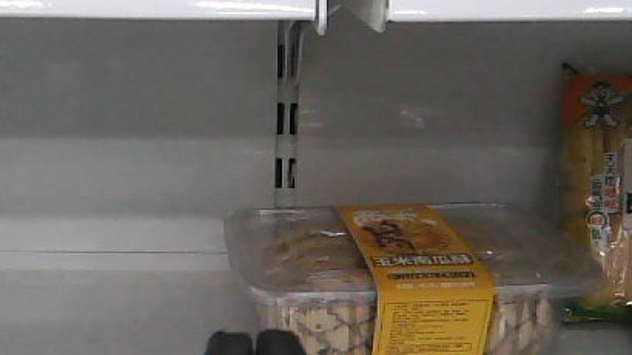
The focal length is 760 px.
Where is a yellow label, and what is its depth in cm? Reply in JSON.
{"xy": [435, 290], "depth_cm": 46.6}
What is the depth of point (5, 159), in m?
0.667
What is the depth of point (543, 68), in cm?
63.4
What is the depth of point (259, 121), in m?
0.653
